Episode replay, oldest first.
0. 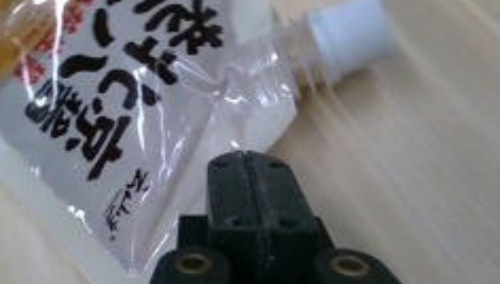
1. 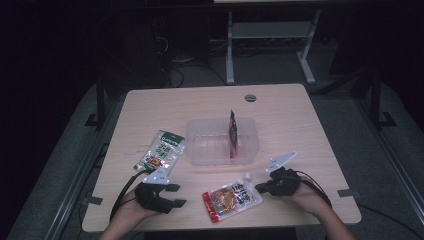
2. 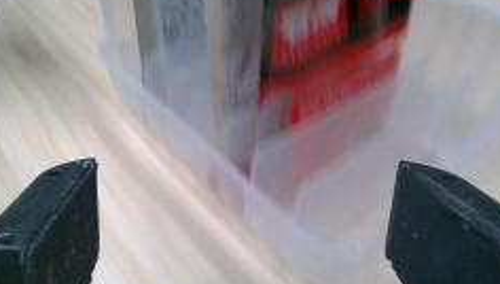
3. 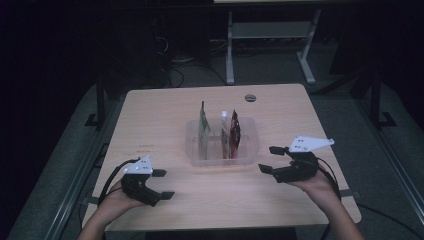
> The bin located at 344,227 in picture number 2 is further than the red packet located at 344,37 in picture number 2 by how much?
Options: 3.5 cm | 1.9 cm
3.5 cm
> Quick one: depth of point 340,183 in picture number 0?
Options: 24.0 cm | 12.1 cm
12.1 cm
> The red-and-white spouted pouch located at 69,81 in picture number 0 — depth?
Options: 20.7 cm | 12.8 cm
12.8 cm
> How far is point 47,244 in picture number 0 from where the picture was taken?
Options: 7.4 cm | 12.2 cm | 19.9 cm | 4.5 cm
12.2 cm
